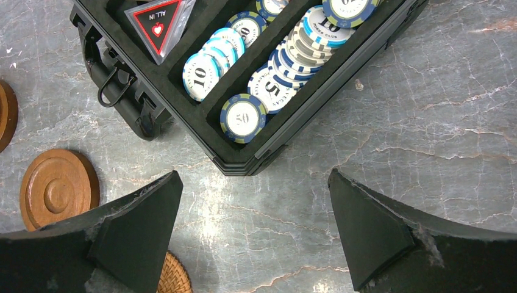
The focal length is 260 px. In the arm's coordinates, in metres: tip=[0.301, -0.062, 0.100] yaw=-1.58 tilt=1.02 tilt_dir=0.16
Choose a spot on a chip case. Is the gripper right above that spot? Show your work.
Chip case: at (244, 152)
Where the gripper would land: (282, 176)
Offset right in the picture ~ -0.020 m
Offset up in the picture ~ 0.018 m
Picture right, in the arm's axes = (cos(yaw), sin(yaw)) = (cos(-1.58), sin(-1.58)) = (-0.009, -1.000)
Picture up, in the arm's axes = (-sin(yaw), cos(yaw)) = (1.000, -0.009)
Move = offset right * picture right + offset up * picture up = -0.020 * (-0.009, -1.000) + 0.018 * (1.000, -0.009) = (0.018, 0.020) m
Goal = tip + move = (0.301, -0.062) + (0.018, 0.020) = (0.319, -0.042) m
Distance to move = sqrt(0.018**2 + 0.020**2) = 0.027 m
Lined up (within 0.02 m)? 0.027 >= 0.02, so no
